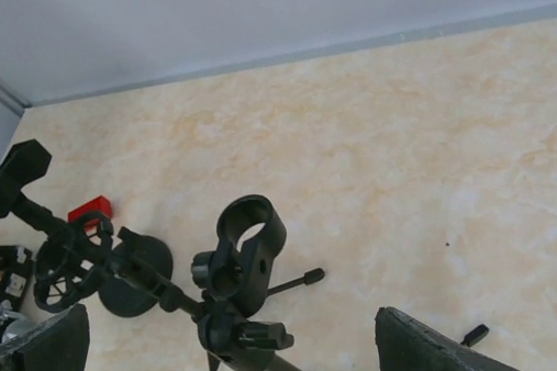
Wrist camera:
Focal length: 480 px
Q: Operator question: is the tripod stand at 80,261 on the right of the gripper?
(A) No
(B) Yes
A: (A)
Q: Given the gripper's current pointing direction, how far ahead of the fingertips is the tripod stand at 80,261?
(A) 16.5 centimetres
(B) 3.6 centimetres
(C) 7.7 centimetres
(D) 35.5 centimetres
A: (A)
